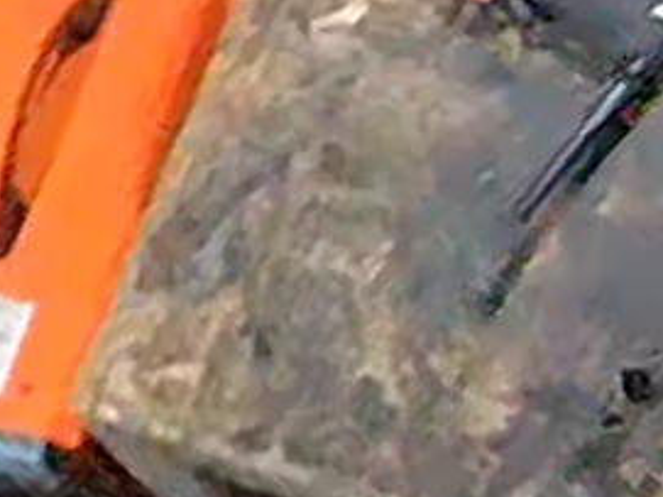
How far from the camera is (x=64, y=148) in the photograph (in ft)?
3.649

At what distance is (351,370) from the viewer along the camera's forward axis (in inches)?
31.79

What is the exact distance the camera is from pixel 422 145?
2.751 feet

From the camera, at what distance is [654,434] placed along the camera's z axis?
2.567ft

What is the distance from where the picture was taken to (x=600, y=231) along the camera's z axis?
0.814m

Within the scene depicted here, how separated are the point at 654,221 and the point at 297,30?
0.675 ft

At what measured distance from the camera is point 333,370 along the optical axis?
80.6cm

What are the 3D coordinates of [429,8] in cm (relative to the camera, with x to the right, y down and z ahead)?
(5.0, -12.3, 88.1)

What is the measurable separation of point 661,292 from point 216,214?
0.708 ft

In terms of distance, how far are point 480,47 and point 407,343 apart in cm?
15.4

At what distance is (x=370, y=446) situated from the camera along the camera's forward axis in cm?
79.3

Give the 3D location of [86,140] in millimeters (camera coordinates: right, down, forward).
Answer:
(-157, -70, 1122)

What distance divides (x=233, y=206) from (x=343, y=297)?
0.070 meters

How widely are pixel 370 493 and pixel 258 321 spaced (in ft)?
0.314

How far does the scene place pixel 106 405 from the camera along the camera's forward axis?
0.814 m

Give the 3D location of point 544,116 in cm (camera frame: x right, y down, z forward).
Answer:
(10.3, -6.4, 83.0)

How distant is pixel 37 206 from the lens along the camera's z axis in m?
1.097
